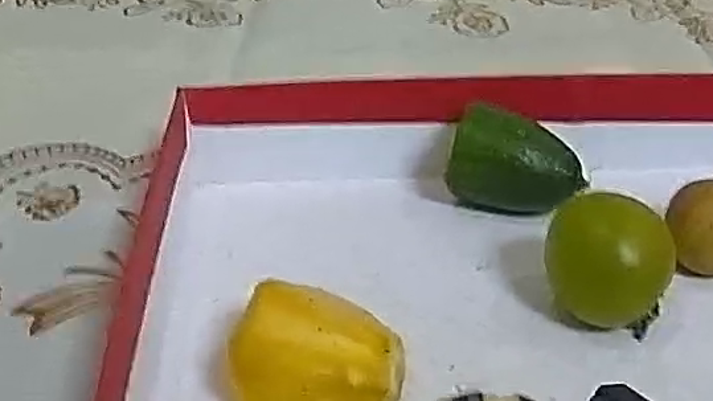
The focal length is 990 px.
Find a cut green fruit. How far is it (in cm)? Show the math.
Location: (504, 159)
Opposite edges: (450, 149), (583, 175)
Apparent span = √((583 − 450)² + (175 − 149)²) = 136 px
Actual span ≈ 4.2 cm
Distance = focal length × actual span / apparent span = 990 × 4.2 / 136 = 30.6 cm
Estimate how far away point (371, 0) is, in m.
0.454
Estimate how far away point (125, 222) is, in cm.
31.5
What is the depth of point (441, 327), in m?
0.262
